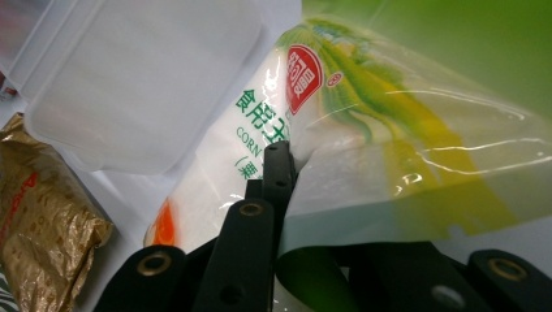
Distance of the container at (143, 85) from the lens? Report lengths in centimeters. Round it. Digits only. 13
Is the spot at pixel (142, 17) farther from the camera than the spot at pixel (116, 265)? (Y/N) N
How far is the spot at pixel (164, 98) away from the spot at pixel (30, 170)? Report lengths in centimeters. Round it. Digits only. 15
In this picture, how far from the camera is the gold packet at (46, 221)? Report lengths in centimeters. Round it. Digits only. 19
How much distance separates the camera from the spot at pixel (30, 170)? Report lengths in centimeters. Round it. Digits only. 21
